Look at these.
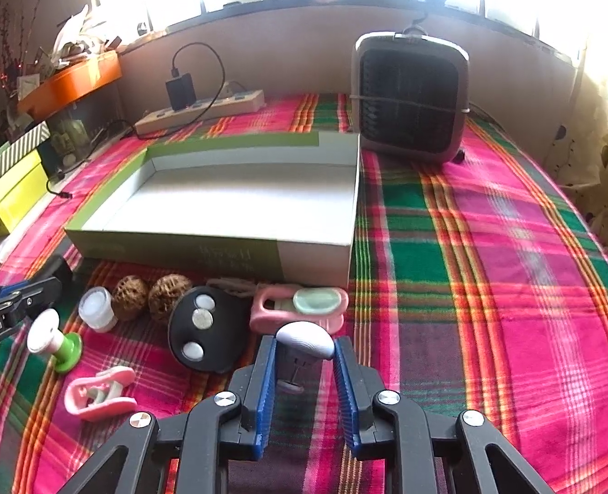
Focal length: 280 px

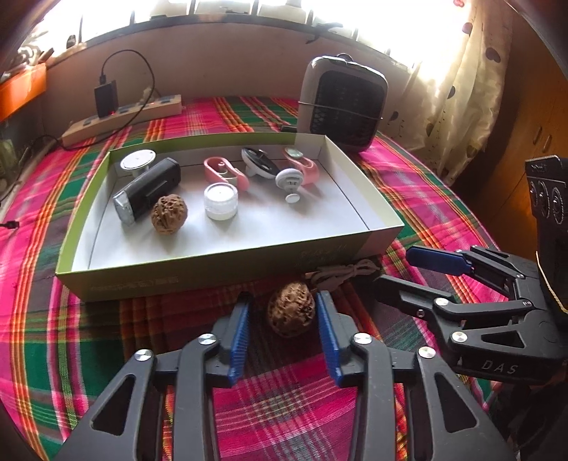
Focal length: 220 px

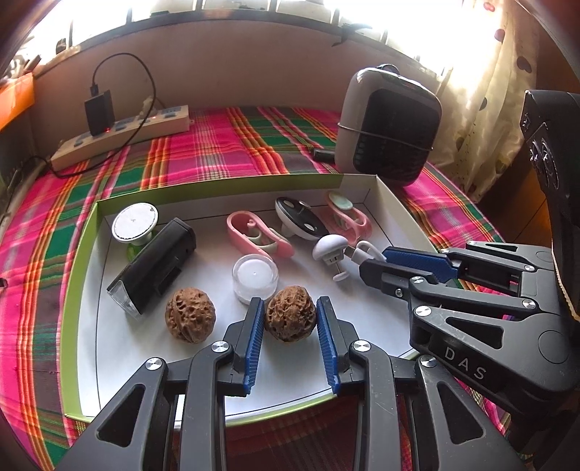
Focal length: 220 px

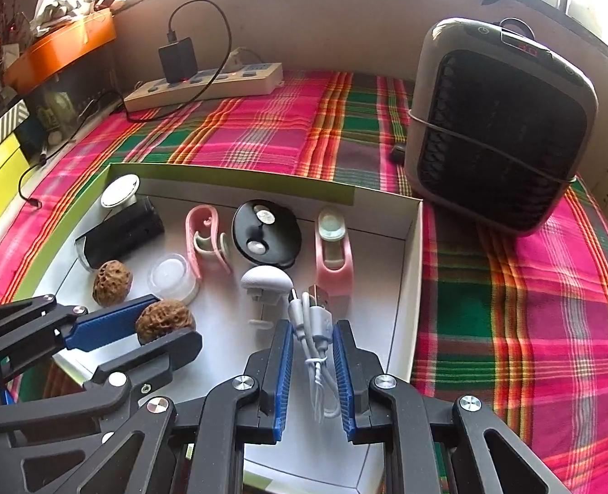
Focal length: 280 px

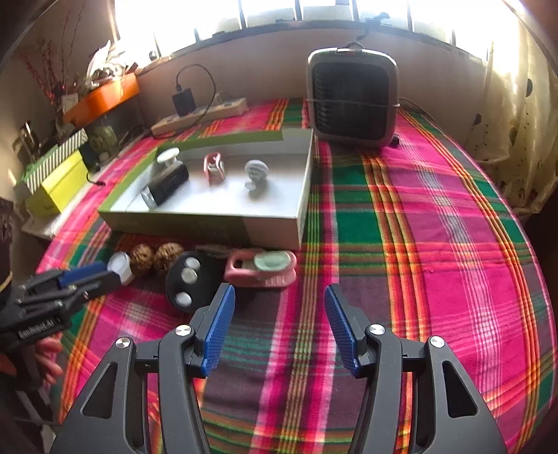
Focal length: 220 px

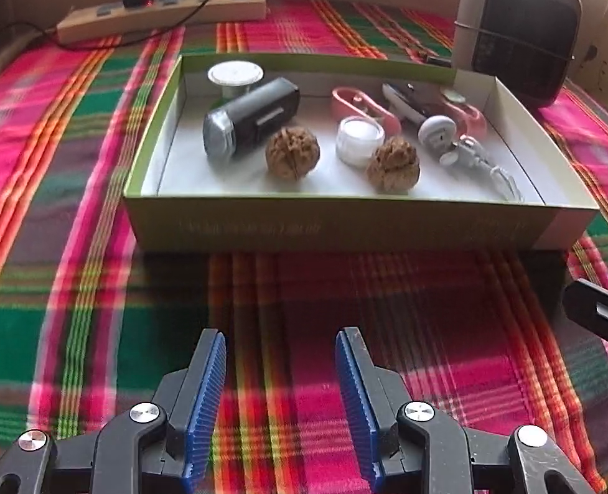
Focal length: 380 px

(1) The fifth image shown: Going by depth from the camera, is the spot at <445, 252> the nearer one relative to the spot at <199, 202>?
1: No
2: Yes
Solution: 2
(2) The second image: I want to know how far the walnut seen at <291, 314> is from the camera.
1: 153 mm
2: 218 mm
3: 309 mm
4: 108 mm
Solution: 4
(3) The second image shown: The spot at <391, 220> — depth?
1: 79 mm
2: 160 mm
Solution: 2
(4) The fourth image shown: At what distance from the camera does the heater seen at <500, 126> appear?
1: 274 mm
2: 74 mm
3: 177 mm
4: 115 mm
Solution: 4
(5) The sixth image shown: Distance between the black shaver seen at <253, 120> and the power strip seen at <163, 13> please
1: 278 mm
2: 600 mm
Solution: 1
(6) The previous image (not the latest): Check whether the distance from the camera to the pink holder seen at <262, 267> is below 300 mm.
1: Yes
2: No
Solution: 1
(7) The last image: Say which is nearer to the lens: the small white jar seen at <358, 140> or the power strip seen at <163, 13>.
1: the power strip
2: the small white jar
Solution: 2
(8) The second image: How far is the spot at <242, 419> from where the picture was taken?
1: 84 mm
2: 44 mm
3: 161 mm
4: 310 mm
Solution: 1
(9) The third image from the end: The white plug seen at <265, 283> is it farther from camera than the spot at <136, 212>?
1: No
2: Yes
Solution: 1
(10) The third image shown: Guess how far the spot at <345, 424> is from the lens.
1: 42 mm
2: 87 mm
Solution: 2
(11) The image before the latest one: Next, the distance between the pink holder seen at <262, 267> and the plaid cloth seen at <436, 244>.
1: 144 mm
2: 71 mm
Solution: 1
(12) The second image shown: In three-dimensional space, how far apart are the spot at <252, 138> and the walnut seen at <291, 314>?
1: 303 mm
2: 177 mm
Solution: 2
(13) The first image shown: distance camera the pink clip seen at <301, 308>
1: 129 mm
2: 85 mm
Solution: 1
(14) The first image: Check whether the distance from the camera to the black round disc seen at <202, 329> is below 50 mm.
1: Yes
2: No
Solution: 2
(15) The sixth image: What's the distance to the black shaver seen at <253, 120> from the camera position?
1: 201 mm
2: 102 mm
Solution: 1
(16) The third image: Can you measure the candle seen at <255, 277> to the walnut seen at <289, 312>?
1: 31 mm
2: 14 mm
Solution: 1
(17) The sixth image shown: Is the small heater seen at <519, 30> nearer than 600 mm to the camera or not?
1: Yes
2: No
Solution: 1
